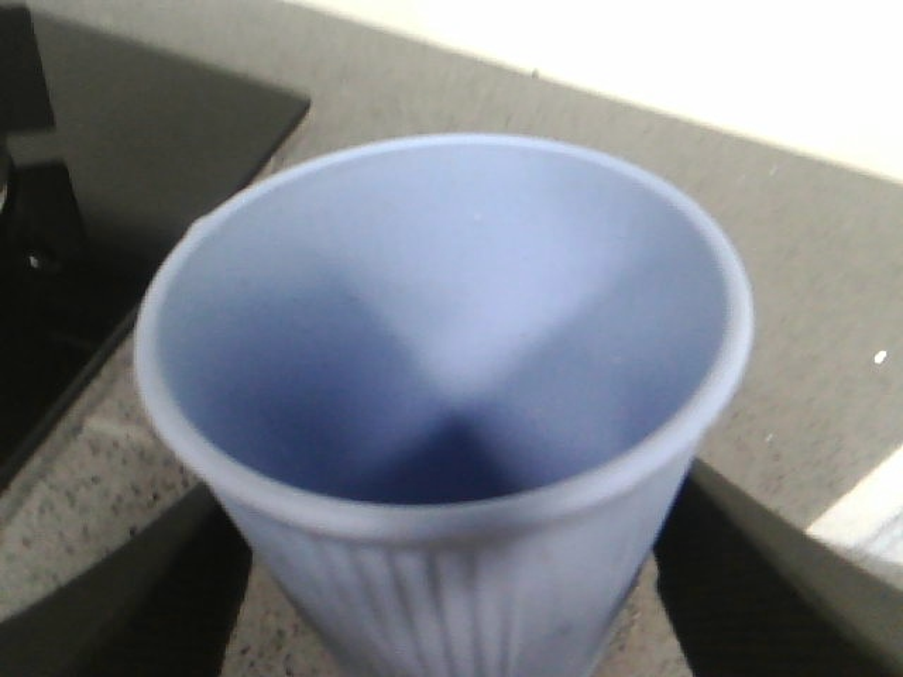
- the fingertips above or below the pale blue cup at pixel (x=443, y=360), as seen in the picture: below
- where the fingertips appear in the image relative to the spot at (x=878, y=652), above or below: above
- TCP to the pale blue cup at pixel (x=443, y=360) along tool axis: 22 mm
